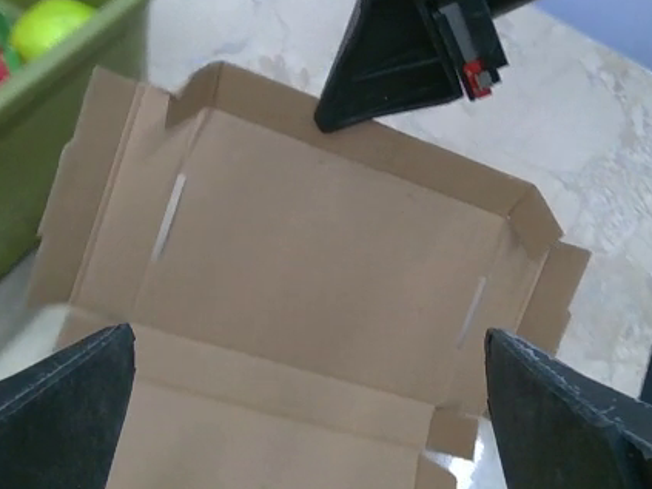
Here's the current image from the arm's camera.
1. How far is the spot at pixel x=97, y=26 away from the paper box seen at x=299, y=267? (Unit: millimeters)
167 mm.
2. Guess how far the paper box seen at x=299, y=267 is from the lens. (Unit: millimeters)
350 mm.
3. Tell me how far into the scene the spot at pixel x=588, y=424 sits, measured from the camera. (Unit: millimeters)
87 mm.
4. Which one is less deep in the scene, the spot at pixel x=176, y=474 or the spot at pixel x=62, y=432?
The spot at pixel x=62, y=432.
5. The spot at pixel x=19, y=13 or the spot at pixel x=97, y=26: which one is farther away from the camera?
The spot at pixel x=19, y=13.
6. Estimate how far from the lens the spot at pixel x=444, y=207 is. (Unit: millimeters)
351 mm.
